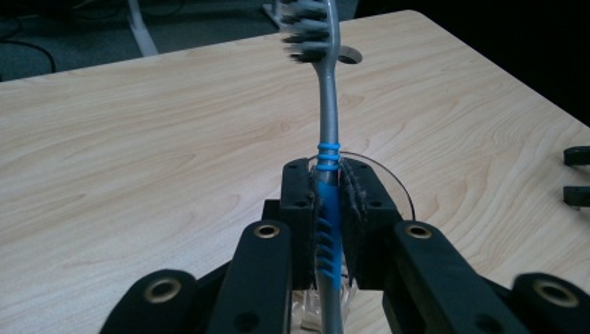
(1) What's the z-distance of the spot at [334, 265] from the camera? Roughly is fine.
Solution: ~96 mm.
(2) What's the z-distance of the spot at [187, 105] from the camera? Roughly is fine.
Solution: ~341 mm.
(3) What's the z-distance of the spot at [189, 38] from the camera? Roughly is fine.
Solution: ~1600 mm.
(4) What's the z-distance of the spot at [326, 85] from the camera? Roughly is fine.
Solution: ~98 mm.
